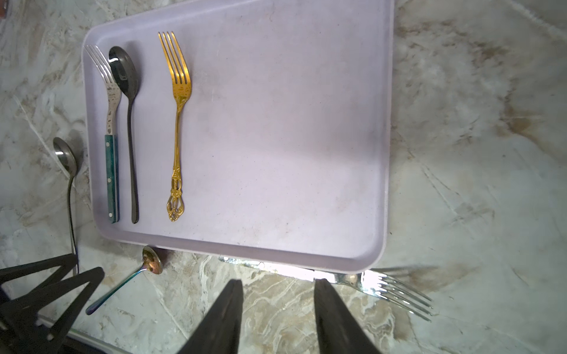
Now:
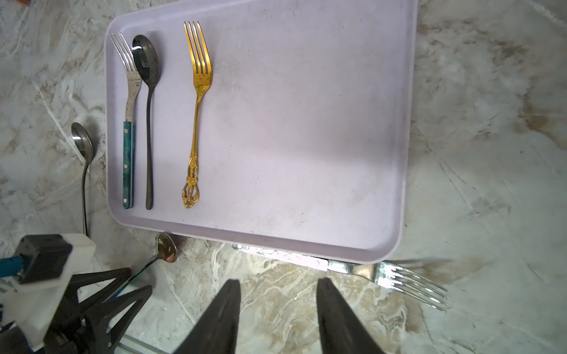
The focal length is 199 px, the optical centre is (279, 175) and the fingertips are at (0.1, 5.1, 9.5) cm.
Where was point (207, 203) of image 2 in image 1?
[192, 215]
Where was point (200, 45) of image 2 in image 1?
[176, 55]
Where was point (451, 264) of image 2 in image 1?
[437, 271]
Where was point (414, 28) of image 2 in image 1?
[391, 32]
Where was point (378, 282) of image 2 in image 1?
[365, 291]
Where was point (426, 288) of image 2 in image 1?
[412, 295]
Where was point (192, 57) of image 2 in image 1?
[170, 67]
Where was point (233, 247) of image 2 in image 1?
[220, 260]
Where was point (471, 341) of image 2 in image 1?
[458, 347]
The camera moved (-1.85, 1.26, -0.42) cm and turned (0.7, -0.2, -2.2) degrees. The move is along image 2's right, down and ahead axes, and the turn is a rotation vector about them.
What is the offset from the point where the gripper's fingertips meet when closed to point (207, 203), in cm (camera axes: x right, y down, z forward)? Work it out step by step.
Match in image 1: (192, 215)
Lens distortion: small
With the camera's turn undone = (192, 215) rotated by (-0.7, 0.2, 2.2) degrees = (191, 214)
Parallax in x = 191 - 207 = -16 px
Pixels from centre = 191 - 279 = -88 px
Depth = (focal length · move right - pixels from centre · move ahead) / parallax = (199 · (-1.85) - (-88) · (-0.42)) / (-16) = (-368.15 - 36.96) / (-16) = -405.11 / (-16) = 25.3 cm
Right of the camera ≈ -9.2 cm
Down from the camera ≈ 3.2 cm
From the fingertips = (right, down, depth) - fingertips = (-9.2, 3.2, 25.3) - (0.1, 5.1, 9.5) = (-9.3, -1.9, 15.8) cm
Between the fingers? no
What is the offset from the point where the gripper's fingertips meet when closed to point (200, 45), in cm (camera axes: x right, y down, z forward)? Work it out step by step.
Match in image 1: (176, 55)
Lens distortion: small
With the camera's turn undone = (176, 55) rotated by (-0.7, 0.2, 2.2) degrees = (182, 55)
Parallax in x = 182 - 200 = -18 px
Pixels from centre = 182 - 279 = -97 px
Depth = (focal length · move right - pixels from centre · move ahead) / parallax = (199 · (-1.85) - (-97) · (-0.42)) / (-18) = (-368.15 - 40.74) / (-18) = -408.89 / (-18) = 22.7 cm
Right of the camera ≈ -9.1 cm
Down from the camera ≈ -13.9 cm
From the fingertips = (right, down, depth) - fingertips = (-9.1, -13.9, 22.7) - (0.1, 5.1, 9.5) = (-9.2, -19.0, 13.2) cm
Between the fingers? no
